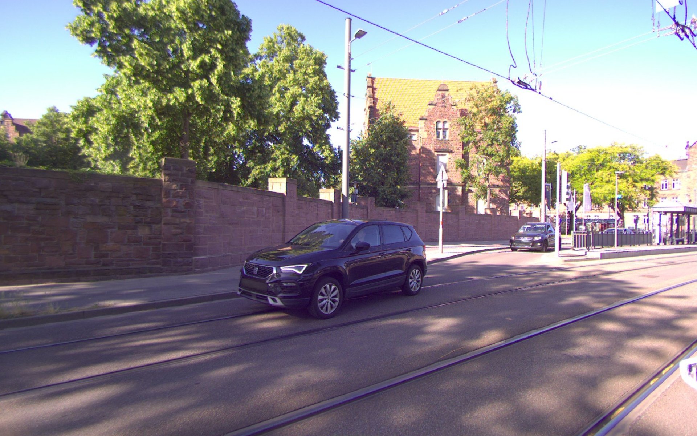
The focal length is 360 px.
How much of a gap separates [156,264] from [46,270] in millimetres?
2035

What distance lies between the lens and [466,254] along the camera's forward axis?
16296 millimetres

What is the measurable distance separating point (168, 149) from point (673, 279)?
21.8 meters

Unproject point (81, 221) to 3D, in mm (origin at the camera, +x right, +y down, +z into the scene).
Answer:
(-5947, 15, 7879)

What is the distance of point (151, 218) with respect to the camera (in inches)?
339

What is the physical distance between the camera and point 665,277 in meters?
10.5

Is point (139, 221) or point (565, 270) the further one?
point (565, 270)

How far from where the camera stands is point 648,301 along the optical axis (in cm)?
725

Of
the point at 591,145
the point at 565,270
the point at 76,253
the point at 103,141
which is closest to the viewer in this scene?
the point at 76,253

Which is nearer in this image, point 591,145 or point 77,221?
point 77,221

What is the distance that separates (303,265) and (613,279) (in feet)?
29.9

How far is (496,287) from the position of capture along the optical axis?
27.9ft

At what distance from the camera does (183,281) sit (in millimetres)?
7748

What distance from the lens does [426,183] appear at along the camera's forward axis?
142 feet

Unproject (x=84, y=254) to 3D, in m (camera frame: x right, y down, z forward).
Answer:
(-5.88, 0.72, 7.87)

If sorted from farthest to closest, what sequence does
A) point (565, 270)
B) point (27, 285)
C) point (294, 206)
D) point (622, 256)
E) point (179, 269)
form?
point (622, 256) > point (294, 206) > point (565, 270) > point (179, 269) > point (27, 285)

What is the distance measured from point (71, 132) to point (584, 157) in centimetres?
5897

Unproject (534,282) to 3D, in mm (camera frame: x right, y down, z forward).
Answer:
(4691, 1518, 9145)

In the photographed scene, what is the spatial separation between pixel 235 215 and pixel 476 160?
130 feet

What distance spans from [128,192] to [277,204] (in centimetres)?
494

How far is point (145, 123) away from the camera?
1490cm

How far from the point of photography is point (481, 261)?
13.4 metres

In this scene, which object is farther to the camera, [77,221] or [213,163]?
[213,163]
